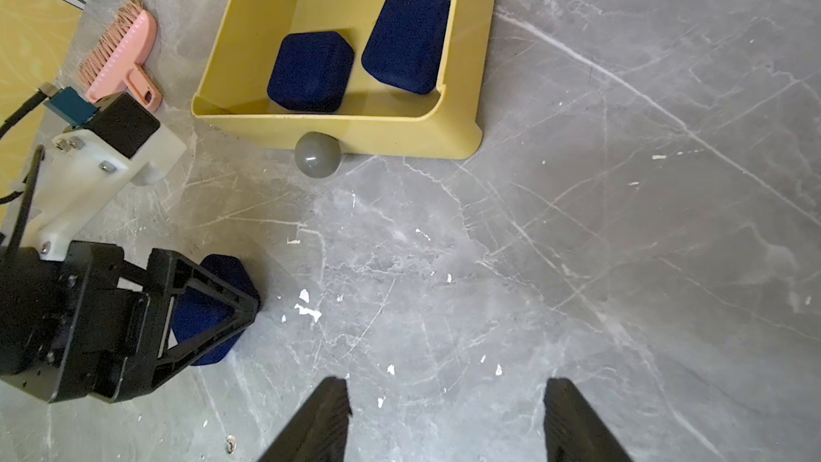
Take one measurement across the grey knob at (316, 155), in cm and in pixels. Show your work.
Actual span ~ 2.9 cm
Edge pixels: (295, 144), (338, 166)
Span in pixels = sqrt((338 - 295)**2 + (166 - 144)**2) = 48 px
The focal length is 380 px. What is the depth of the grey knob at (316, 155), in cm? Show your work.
Distance = focal length * actual span / span in pixels = 380 * 2.9 / 48 = 23.0 cm
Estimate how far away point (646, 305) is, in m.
0.18
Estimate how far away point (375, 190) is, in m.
0.26
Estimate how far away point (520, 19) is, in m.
0.25
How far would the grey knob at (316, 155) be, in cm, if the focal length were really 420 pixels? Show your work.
Distance = focal length * actual span / span in pixels = 420 * 2.9 / 48 = 25.4 cm
